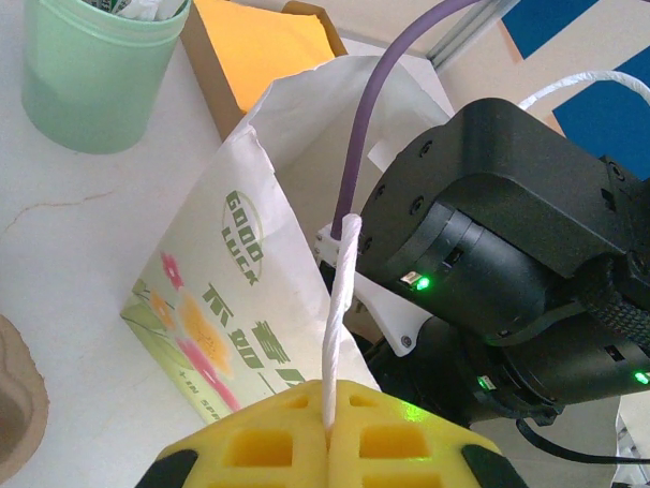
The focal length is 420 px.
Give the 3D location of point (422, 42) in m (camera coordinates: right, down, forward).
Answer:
(0.194, -0.404, 0.844)

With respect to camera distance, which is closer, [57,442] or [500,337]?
[500,337]

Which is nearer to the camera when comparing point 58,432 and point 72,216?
point 58,432

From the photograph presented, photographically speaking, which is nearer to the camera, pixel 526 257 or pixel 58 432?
pixel 526 257

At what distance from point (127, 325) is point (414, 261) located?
0.292 metres

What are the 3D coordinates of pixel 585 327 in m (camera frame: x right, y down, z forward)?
(0.090, 0.029, 0.145)

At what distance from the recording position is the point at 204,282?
203mm

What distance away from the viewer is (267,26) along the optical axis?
0.524m

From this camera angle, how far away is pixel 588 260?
120mm

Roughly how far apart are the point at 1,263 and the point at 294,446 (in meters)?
0.343

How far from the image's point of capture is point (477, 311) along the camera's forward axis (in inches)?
5.45

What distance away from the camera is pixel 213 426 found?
7.1 cm

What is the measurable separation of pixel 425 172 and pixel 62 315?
1.011 feet

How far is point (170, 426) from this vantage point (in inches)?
12.96

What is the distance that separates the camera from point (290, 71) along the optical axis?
1.715ft

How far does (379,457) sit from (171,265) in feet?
0.593

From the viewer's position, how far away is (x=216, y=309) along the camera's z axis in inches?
8.05

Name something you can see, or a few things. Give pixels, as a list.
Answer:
- bag handle [340,295]
